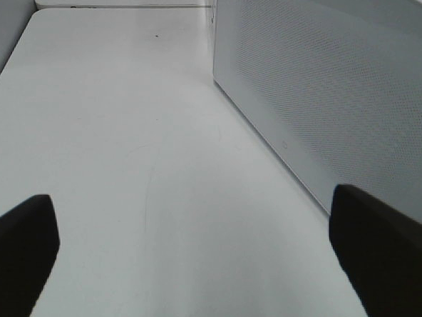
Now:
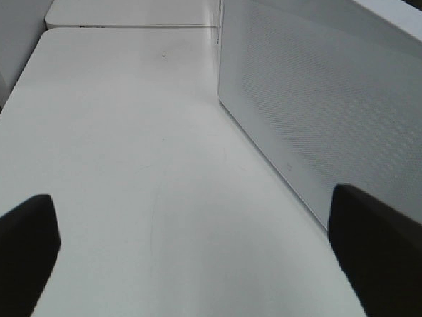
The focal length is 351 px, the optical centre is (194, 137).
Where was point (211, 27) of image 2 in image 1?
[206, 7]
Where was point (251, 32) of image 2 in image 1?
[247, 7]
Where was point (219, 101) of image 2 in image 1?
[215, 80]
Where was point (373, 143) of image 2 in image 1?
[371, 118]
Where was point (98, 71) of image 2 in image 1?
[89, 52]
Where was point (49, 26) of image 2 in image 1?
[39, 7]
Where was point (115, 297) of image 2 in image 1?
[108, 277]
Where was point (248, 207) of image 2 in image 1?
[243, 187]
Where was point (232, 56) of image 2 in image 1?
[226, 34]
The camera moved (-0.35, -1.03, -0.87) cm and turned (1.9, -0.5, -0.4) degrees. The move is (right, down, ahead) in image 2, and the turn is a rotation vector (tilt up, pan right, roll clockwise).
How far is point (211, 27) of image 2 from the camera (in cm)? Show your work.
In image 1: (206, 7)
Lens distortion: small
Without the rotation = (206, 7) rotated by (-1.9, 0.5, 0.4) degrees = (210, 20)
Parallax in y = 20 − 27 = -7 px, too small to triangulate
Depth ≈ 71.7 cm
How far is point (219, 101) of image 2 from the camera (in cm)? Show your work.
In image 1: (215, 80)
Lens distortion: small
Without the rotation = (215, 80) rotated by (-1.9, 0.5, 0.4) degrees = (218, 92)
Parallax in y = 92 − 101 = -9 px, too small to triangulate
Depth ≈ 56.3 cm
